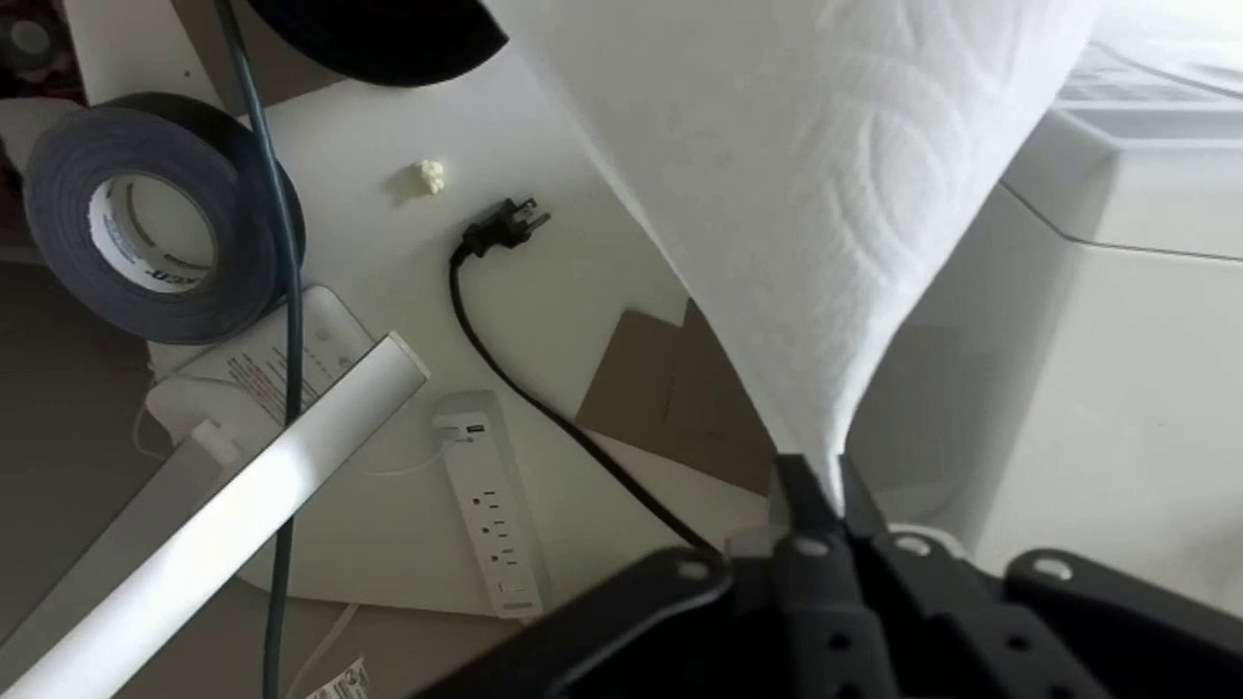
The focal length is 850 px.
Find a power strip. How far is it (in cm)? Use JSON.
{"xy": [465, 419], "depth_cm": 62.0}
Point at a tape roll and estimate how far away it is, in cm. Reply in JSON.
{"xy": [145, 181], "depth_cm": 56.5}
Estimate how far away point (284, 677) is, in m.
0.68
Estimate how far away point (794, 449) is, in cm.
15.7
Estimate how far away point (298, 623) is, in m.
0.73
